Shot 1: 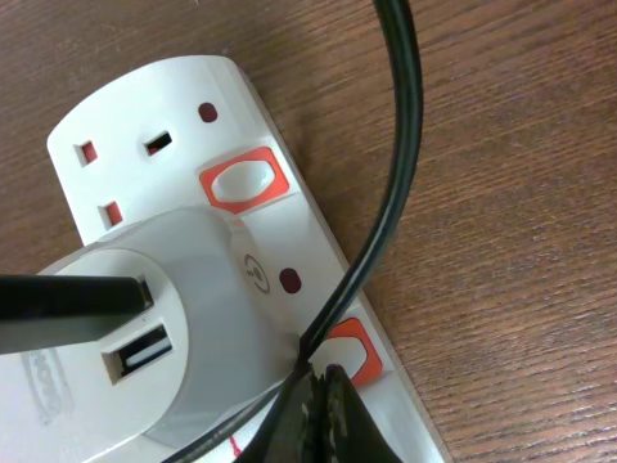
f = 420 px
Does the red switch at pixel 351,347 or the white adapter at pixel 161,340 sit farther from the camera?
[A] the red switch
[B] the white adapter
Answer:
A
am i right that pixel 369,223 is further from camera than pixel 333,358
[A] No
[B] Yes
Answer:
B
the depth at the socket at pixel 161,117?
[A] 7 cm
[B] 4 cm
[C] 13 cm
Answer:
C
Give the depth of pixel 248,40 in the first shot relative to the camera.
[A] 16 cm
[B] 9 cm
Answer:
A
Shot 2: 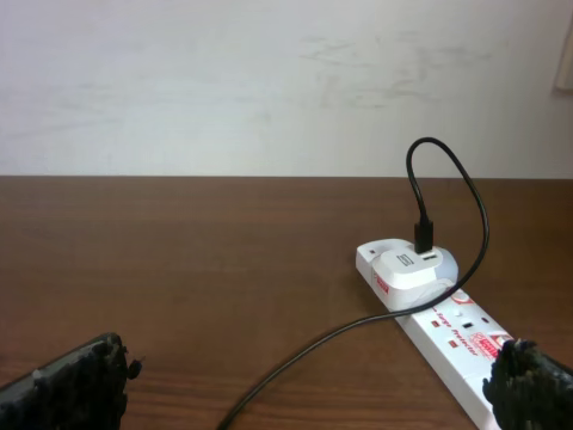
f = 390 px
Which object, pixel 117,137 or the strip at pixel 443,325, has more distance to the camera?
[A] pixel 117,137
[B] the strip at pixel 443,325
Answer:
A
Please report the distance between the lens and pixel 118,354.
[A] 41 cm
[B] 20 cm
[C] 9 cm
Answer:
C
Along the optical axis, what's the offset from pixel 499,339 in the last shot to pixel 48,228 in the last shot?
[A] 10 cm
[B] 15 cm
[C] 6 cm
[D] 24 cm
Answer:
D
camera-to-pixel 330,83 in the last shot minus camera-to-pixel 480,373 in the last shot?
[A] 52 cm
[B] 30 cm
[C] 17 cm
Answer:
B
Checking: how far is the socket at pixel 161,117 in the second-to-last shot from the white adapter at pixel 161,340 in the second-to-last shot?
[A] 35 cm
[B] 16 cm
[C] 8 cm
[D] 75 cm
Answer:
C
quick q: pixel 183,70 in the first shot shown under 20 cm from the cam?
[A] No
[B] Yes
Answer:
B
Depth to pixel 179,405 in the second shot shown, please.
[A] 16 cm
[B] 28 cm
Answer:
B
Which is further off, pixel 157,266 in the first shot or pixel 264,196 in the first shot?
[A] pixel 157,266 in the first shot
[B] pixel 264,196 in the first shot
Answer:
B
